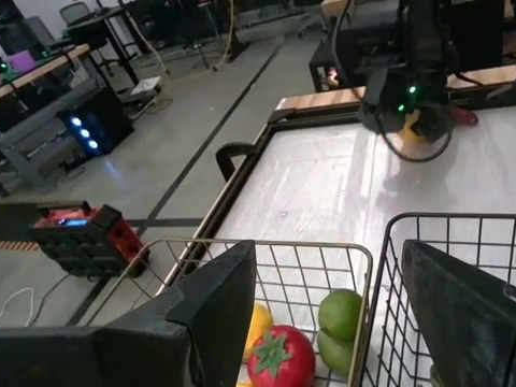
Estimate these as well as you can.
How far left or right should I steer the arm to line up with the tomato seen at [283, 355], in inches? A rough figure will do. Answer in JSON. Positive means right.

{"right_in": -1}

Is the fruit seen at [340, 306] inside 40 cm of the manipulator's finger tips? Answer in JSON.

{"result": true}

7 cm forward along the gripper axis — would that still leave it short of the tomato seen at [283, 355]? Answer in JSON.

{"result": true}

